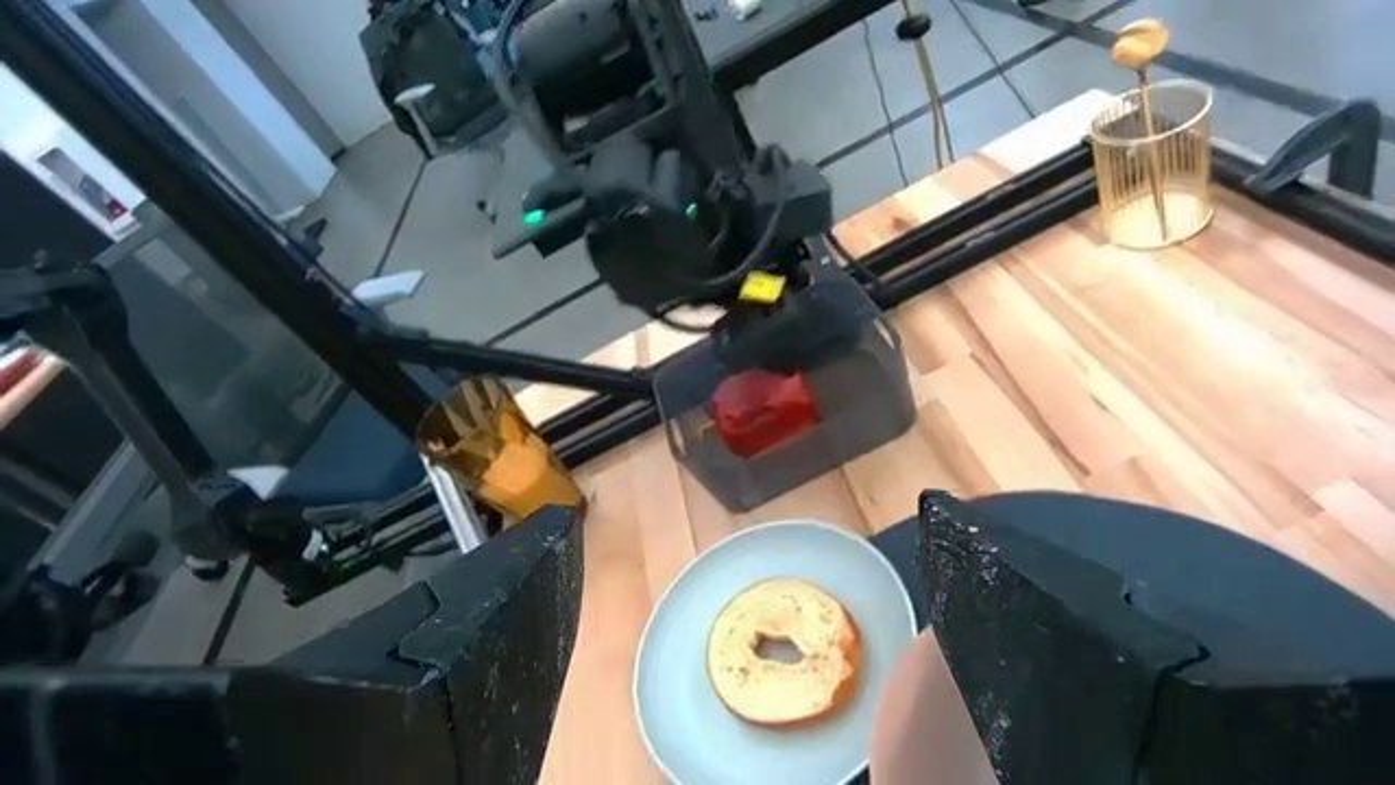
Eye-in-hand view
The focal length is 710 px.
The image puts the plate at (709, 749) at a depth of 44 cm.
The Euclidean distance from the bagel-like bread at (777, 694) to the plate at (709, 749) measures 6 cm.
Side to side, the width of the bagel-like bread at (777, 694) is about 10 cm.
